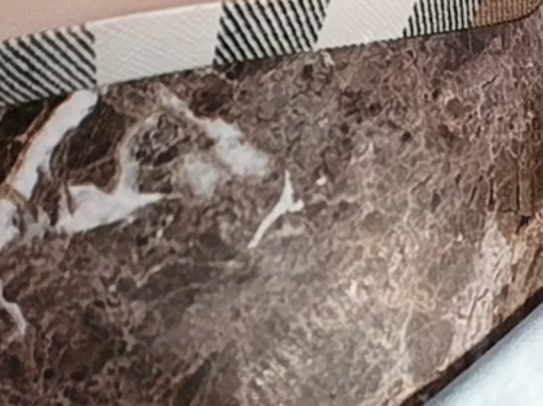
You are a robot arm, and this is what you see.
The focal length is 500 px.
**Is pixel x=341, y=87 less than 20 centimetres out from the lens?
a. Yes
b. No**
a

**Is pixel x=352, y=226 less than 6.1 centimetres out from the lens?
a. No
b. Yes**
a

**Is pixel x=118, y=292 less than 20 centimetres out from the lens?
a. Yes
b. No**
a

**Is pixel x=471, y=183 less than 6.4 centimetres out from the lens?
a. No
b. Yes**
a

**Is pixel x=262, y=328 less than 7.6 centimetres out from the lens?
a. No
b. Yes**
a

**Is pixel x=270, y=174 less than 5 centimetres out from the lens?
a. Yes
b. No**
b

